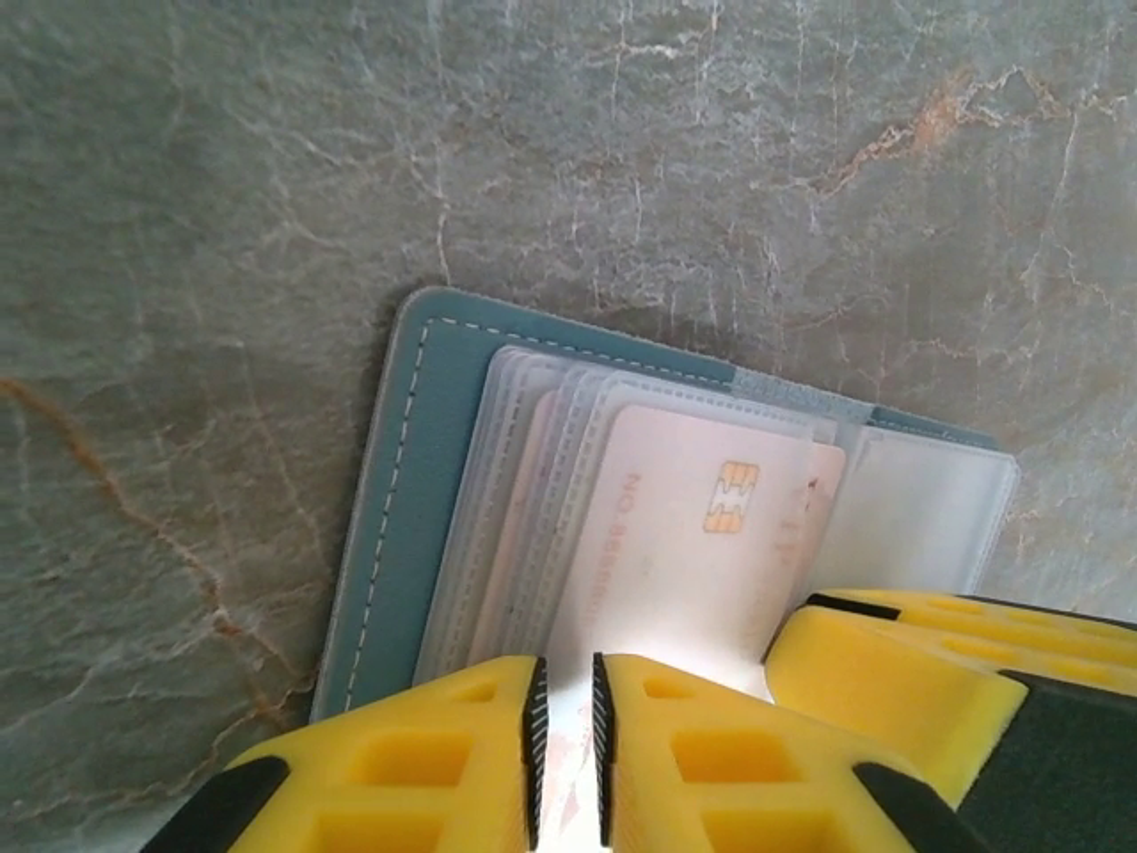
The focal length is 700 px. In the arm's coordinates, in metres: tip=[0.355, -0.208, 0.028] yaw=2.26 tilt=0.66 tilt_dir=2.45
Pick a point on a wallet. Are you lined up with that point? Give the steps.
Wallet: pixel (926, 489)
Going straight down, the gripper lands at: (558, 678)
Gap right in the picture: about 0.093 m
Gap up in the picture: about 0.003 m
Picture right, in the arm's axes = (cos(yaw), sin(yaw)) = (cos(2.26), sin(2.26)) = (-0.636, 0.772)
Picture up, in the arm's axes = (-sin(yaw), cos(yaw)) = (-0.772, -0.636)
Move = gap right * picture right + gap up * picture up = 0.093 * (-0.636, 0.772) + 0.003 * (-0.772, -0.636) = (-0.061, 0.070) m
New position = tip + move = (0.355, -0.208) + (-0.061, 0.070) = (0.294, -0.138) m
Length of the move = sqrt((-0.061)^2 + 0.070^2) = 0.093 m
Lined up (within 0.02 m)? 0.093 >= 0.02, so no
